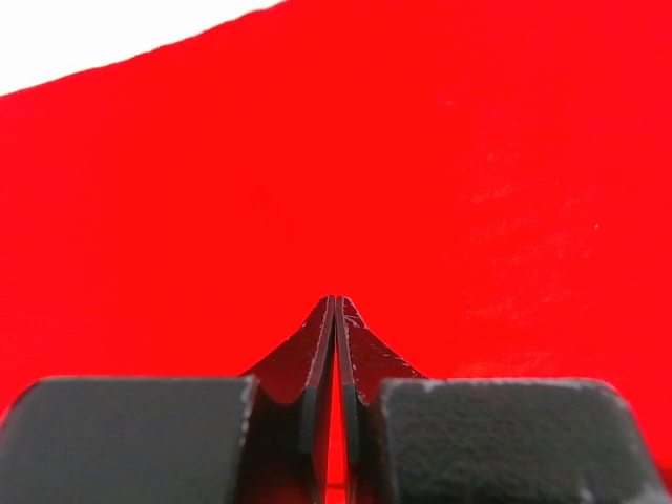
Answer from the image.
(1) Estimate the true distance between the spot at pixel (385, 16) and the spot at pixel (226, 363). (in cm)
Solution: around 14.8 cm
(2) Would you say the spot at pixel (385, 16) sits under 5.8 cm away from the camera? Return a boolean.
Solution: false
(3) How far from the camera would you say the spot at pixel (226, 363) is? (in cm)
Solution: around 17.5 cm
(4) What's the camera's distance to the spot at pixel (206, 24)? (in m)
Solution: around 0.143 m
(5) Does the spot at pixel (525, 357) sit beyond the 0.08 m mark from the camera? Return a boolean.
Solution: true
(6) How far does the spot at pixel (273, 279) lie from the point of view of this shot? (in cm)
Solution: around 16.1 cm
